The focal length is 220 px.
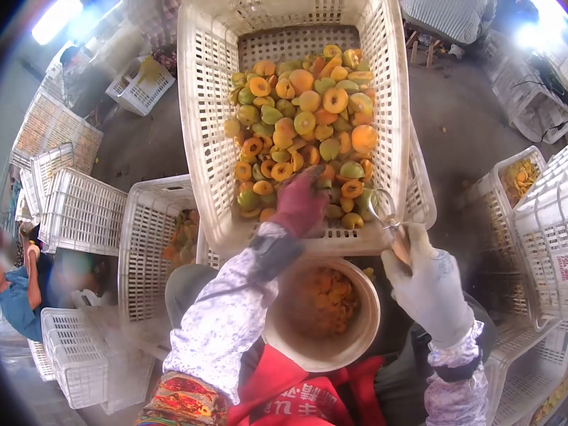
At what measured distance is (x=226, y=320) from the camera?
23.7 cm

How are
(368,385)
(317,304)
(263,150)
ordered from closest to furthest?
1. (368,385)
2. (263,150)
3. (317,304)

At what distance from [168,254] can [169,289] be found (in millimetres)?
503

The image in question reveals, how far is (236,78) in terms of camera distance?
445mm

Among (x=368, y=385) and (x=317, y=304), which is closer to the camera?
(x=368, y=385)

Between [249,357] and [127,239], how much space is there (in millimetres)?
535

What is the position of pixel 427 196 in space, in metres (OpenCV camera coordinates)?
(0.301, -0.039, 0.390)

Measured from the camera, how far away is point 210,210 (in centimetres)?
40.2

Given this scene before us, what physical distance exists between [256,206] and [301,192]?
17.2cm

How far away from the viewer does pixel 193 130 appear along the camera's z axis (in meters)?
0.332

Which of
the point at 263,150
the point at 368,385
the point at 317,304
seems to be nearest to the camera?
the point at 368,385

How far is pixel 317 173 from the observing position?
0.401m

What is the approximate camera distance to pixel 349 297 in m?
0.567

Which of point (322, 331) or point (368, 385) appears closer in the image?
point (368, 385)

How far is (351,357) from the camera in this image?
1.242 ft

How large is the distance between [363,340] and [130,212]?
0.765 meters

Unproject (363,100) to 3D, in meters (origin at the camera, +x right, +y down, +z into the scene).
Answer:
(0.140, -0.209, 0.344)

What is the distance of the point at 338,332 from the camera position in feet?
1.853

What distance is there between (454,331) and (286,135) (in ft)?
1.393

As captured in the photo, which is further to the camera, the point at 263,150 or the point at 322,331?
the point at 322,331

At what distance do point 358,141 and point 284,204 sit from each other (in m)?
0.191

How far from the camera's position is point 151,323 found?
23.77 inches

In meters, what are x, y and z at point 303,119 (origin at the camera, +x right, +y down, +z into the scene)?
(0.036, -0.184, 0.404)
